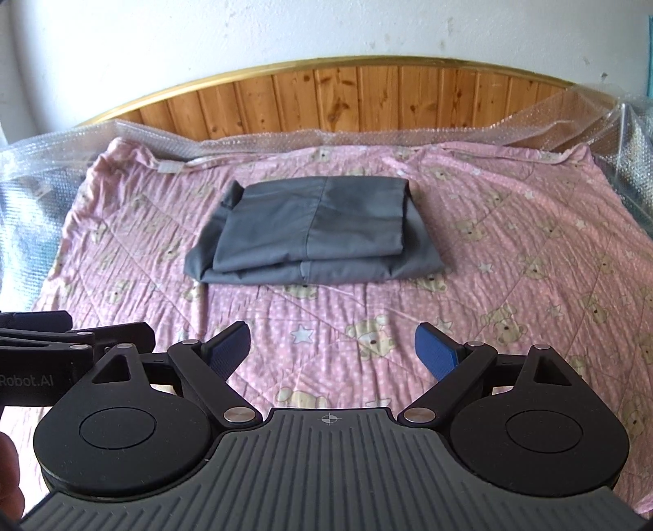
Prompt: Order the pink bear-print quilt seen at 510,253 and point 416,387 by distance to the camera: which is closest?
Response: point 416,387

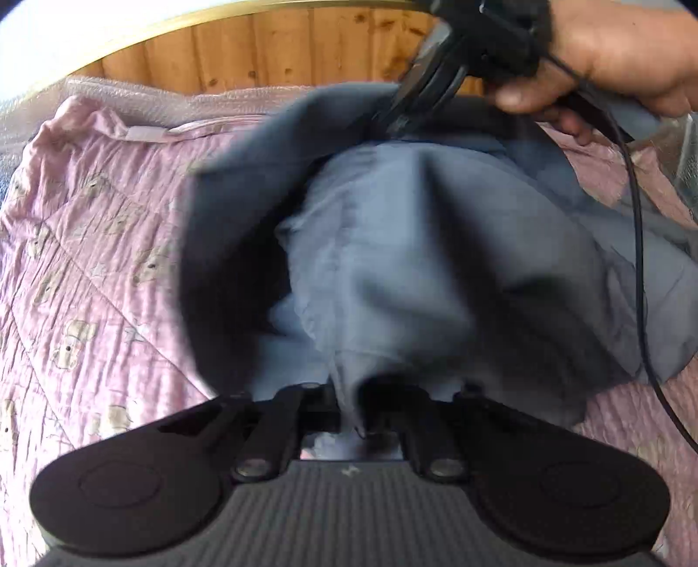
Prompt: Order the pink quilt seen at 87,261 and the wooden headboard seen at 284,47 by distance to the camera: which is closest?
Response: the pink quilt

